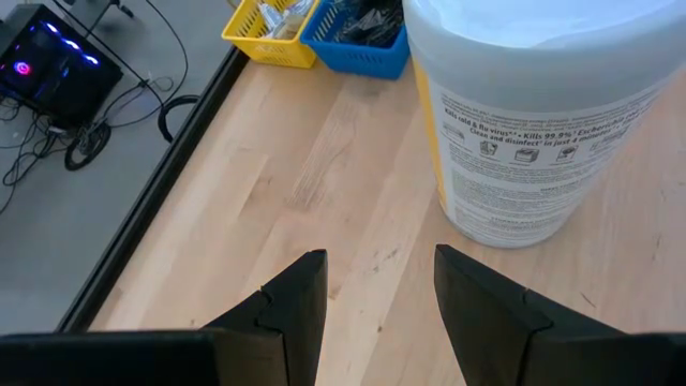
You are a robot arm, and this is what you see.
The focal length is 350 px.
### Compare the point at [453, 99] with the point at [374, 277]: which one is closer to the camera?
When the point at [453, 99] and the point at [374, 277] are compared by distance to the camera, the closer is the point at [453, 99].

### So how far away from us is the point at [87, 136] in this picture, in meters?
In this image, the depth of the point at [87, 136] is roughly 1.945 m.

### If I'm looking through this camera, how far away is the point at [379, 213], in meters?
The image puts the point at [379, 213] at a depth of 0.322 m.

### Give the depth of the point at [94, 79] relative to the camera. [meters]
The distance from the camera to the point at [94, 79] is 2.003 m.

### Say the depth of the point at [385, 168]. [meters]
The distance from the camera to the point at [385, 168] is 0.339 m.

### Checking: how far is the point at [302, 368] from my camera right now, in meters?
In camera coordinates, the point at [302, 368] has a depth of 0.074 m.

